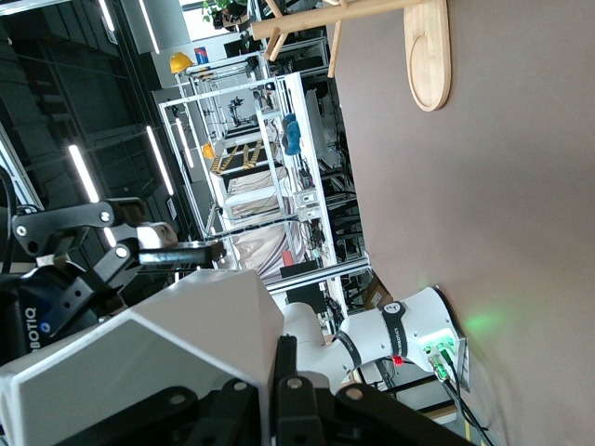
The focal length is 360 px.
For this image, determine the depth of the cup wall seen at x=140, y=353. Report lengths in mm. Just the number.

154

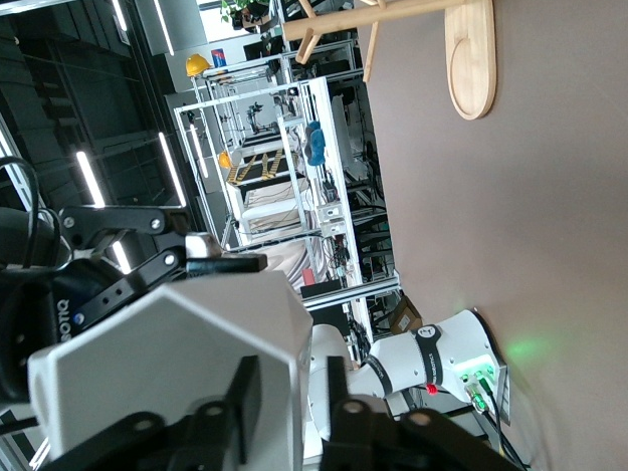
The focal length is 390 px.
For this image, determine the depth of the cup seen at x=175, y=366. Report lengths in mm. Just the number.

167

